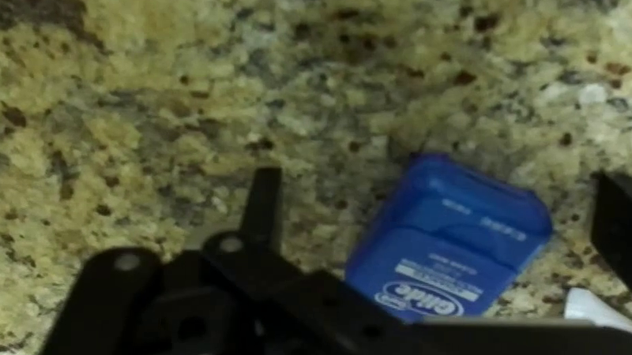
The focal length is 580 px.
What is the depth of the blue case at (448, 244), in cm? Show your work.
Real span ~ 4.0 cm
Edges: (384, 201), (510, 285)
Span in the image = sqrt((510 - 384)**2 + (285 - 201)**2) = 151 px
Distance from the camera = focal length * real span / span in the image = 580 * 4.0 / 151 = 15.4 cm
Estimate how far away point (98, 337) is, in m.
0.088
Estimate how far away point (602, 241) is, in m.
0.158
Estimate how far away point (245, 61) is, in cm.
14.5
